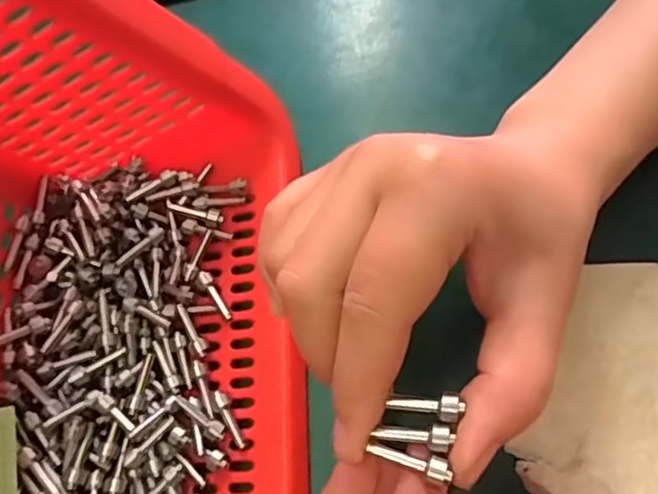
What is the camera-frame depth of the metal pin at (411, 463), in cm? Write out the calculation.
Opposite edges: (368, 443), (452, 477)
Actual size across the line of sight: about 2.3 cm
Size in pixels = sqrt((452 - 368)^2 + (477 - 443)^2) = 91 px
Focal length: about 640 px
Depth = focal length * actual size / size in pixels = 640 * 2.3 / 91 = 16.2 cm
